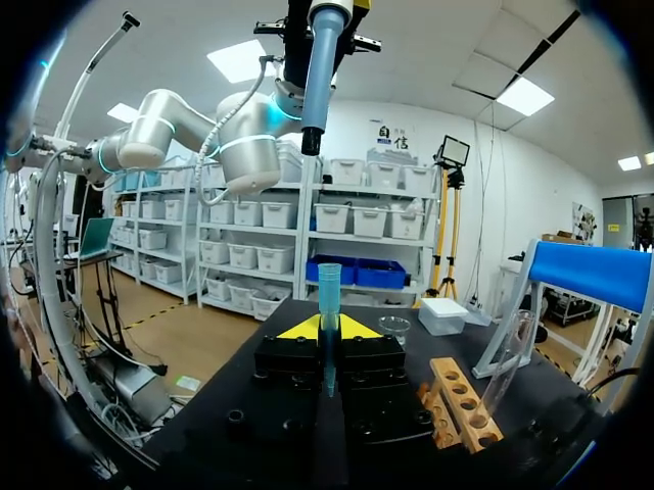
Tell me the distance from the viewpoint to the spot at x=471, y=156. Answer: Its depth is about 214.0 centimetres.
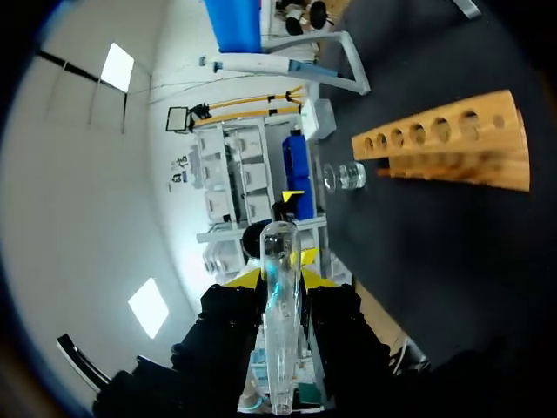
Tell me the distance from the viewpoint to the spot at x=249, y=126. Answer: Its depth is about 203.9 centimetres.
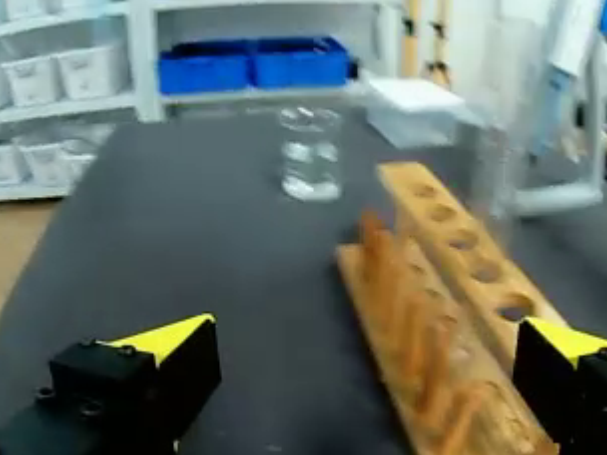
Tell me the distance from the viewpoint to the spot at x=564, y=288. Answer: Its depth is about 30.2 centimetres.
